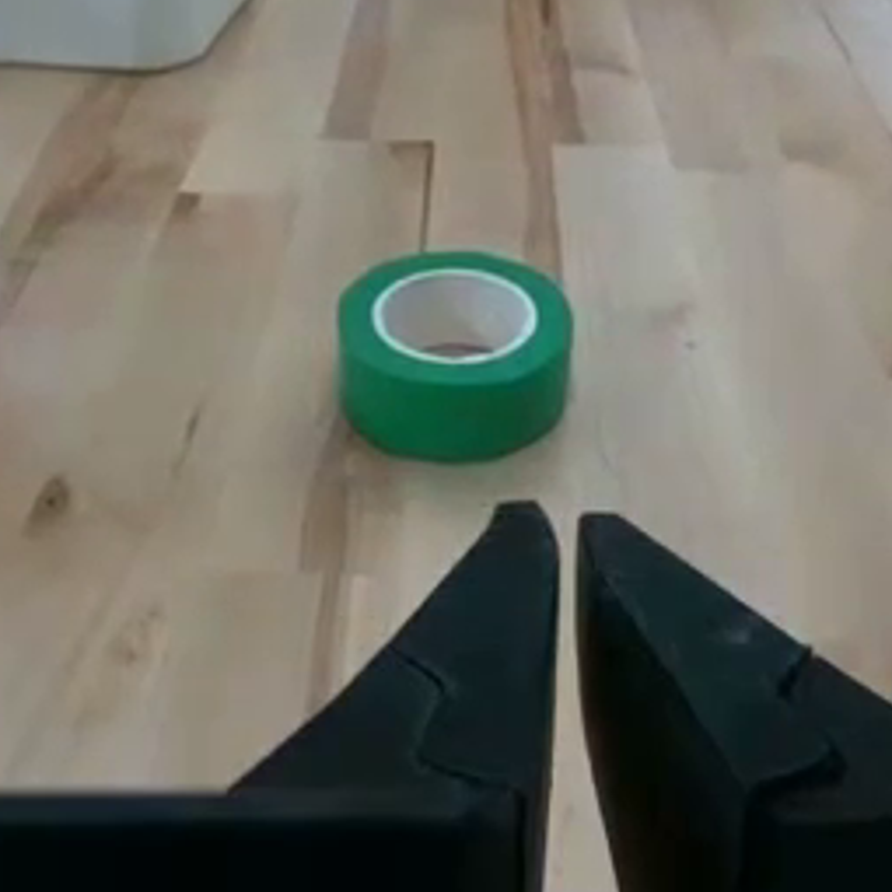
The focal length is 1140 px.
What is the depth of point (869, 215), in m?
0.394
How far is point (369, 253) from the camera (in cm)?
36.5
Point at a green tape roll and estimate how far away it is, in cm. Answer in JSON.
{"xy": [456, 320], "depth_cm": 31.4}
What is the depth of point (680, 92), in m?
0.475
